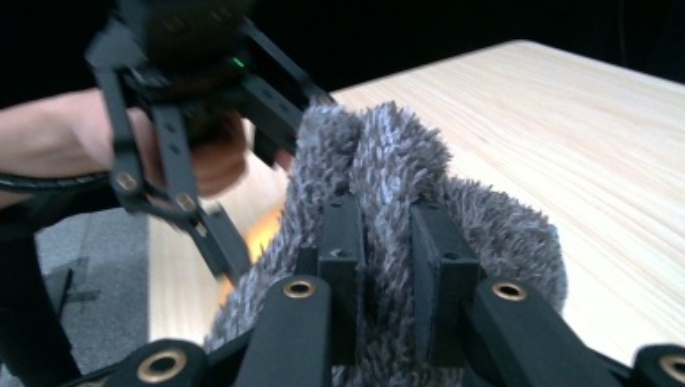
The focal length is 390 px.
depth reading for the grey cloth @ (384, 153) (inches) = 4
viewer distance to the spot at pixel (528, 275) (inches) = 4
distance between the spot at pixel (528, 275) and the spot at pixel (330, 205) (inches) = 2
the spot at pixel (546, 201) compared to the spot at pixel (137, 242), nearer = spot at pixel (546, 201)
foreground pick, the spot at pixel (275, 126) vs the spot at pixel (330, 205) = spot at pixel (330, 205)
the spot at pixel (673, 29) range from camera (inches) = 51
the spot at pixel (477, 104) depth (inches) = 19
